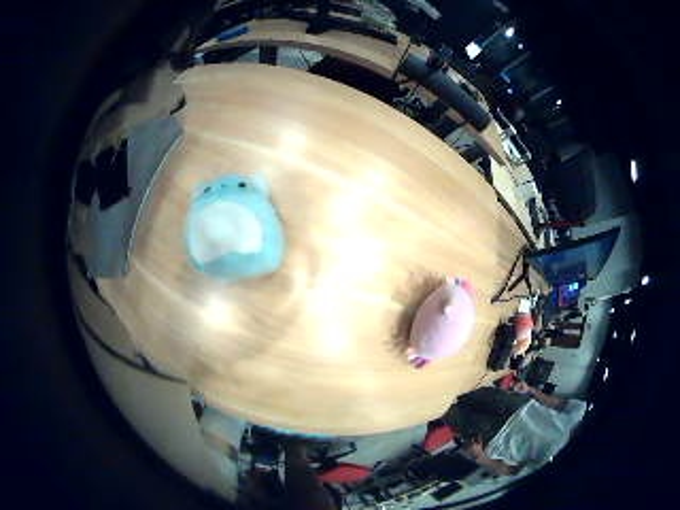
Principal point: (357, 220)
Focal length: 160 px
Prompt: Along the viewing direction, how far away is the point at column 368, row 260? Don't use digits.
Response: ten inches

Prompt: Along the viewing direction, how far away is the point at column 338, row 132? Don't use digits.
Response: eleven inches

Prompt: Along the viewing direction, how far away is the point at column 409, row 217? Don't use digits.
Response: eleven inches

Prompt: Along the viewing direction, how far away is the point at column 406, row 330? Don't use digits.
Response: ten inches

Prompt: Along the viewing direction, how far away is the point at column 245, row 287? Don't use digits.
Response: seven inches

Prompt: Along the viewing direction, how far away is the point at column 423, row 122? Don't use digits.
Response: twenty inches

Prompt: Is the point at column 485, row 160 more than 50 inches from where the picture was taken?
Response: no

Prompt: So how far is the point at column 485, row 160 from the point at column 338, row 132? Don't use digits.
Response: thirty-one inches

